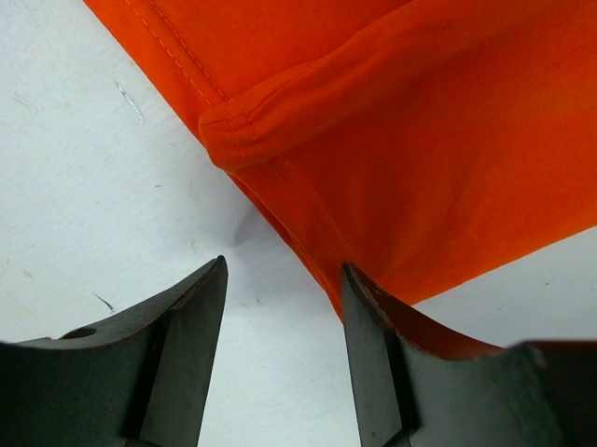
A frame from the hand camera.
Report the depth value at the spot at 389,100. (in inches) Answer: 4.8 in
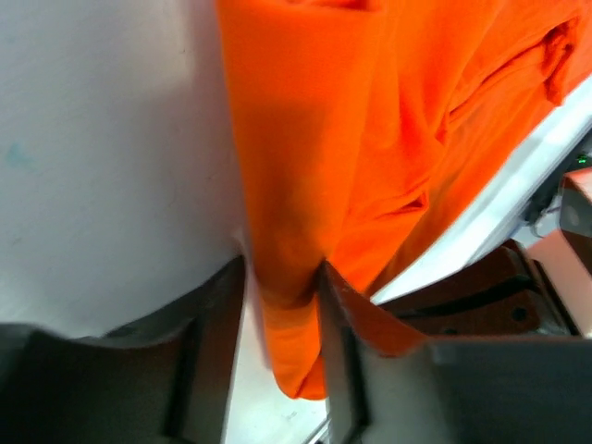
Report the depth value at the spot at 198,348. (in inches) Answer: 3.1 in
